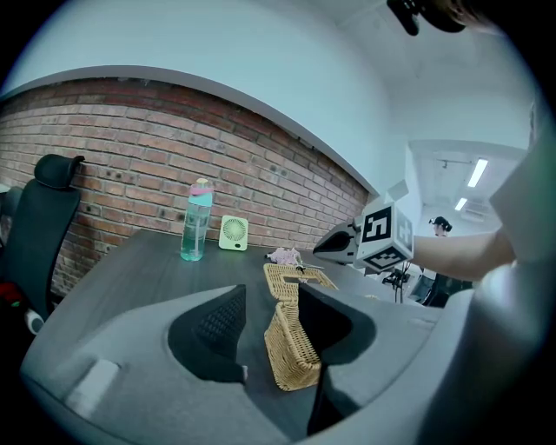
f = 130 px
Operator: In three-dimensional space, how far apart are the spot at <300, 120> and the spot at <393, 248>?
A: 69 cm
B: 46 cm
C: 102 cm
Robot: A
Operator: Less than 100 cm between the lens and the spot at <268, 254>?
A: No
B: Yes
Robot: B
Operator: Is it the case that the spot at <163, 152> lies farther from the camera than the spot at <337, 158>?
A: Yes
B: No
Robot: B
